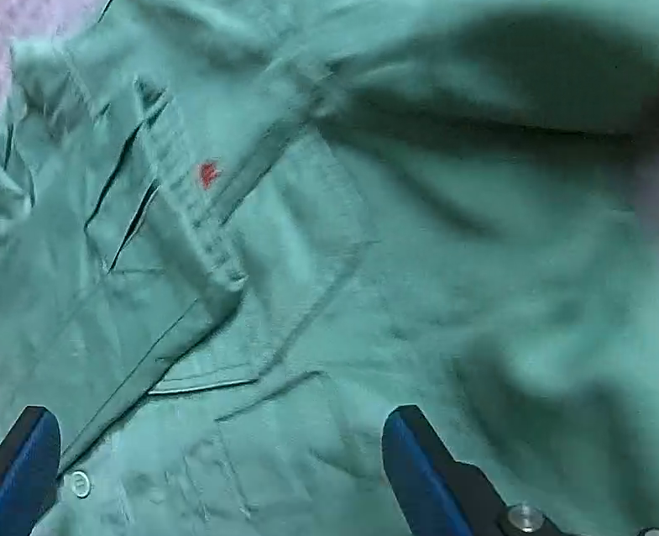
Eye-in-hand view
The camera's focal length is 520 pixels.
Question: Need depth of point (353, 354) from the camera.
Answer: About 16.2cm from the camera.

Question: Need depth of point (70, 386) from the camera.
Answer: About 26.6cm from the camera.

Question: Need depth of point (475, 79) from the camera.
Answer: About 13.7cm from the camera.

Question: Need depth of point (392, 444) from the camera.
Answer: About 11.2cm from the camera.

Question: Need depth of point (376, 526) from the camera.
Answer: About 14.3cm from the camera.

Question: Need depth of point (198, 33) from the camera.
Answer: About 23.0cm from the camera.

